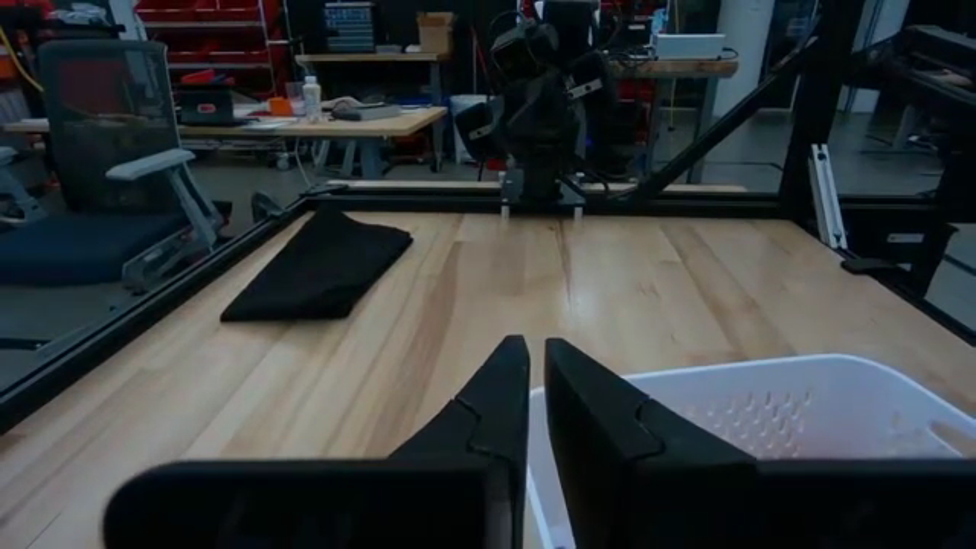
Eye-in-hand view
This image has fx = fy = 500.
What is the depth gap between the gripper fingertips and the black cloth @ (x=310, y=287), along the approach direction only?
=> roughly 0.370 m
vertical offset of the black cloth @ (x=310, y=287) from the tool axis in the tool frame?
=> down by 0.123 m
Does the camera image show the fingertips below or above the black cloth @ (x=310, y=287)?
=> below
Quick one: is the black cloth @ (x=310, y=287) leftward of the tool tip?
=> yes
